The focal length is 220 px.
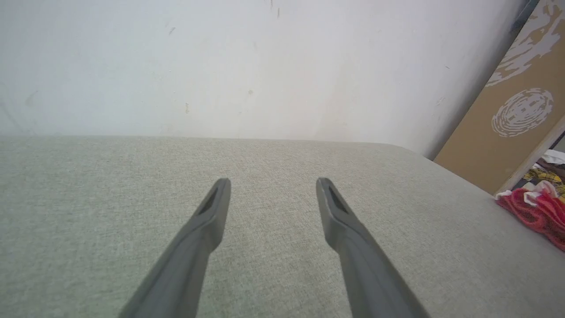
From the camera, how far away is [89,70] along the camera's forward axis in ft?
1.062

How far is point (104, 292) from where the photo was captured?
111 mm

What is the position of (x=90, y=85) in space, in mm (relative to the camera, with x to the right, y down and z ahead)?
(-306, -134, 335)

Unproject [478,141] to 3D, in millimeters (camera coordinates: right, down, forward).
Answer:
(758, -106, 810)

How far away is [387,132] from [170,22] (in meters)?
0.680

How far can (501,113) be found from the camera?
0.744 meters

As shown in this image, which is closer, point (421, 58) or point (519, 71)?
point (421, 58)

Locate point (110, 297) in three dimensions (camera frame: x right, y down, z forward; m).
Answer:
(-0.091, 0.068, 0.110)

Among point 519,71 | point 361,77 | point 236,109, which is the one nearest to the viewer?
point 236,109

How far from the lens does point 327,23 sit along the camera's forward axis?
1.464ft

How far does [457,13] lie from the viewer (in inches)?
23.17

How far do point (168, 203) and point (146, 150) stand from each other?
0.350ft

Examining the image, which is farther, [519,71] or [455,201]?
[519,71]

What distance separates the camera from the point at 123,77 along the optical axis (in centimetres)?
34.9

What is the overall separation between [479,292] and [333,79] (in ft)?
1.571

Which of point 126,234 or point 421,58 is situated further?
point 421,58

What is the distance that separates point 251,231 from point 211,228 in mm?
100

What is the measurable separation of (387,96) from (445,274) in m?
0.576

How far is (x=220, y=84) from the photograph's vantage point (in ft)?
1.382

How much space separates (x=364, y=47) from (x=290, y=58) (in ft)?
0.663

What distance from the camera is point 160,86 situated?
0.380 m

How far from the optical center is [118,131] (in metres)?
0.389

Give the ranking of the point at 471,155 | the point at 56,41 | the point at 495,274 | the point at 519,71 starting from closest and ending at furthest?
the point at 495,274
the point at 56,41
the point at 519,71
the point at 471,155
